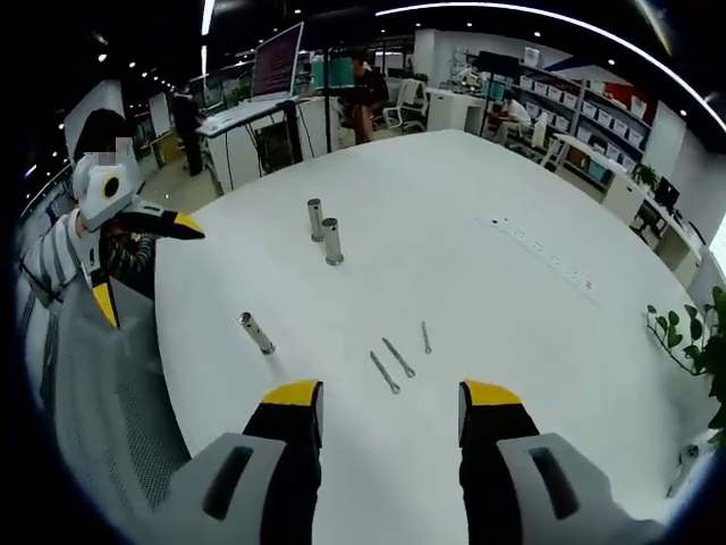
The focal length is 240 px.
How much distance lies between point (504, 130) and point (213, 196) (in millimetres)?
4124

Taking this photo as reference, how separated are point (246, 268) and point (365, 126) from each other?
199.6 centimetres

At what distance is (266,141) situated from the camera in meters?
1.777

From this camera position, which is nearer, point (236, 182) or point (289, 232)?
point (289, 232)

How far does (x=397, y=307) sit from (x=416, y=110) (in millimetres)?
3590

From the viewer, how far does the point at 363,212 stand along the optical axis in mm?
409

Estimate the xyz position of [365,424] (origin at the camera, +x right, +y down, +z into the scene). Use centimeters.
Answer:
(-1.1, 13.6, 19.5)

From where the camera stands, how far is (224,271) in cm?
31.5

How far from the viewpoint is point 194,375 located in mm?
207

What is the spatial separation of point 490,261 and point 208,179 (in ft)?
10.325

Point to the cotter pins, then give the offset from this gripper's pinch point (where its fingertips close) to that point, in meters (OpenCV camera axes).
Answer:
[397, 358], offset (0.016, 0.021, 0.114)

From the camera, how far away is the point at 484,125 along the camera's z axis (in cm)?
301.7

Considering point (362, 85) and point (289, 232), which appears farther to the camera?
point (362, 85)

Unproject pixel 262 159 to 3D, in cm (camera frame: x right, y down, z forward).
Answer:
(-98.6, -101.3, 171.1)

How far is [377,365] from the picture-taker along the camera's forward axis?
234 millimetres

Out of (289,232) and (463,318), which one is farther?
(289,232)

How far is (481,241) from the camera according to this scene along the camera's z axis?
1.208 ft

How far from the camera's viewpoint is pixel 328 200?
0.436 meters
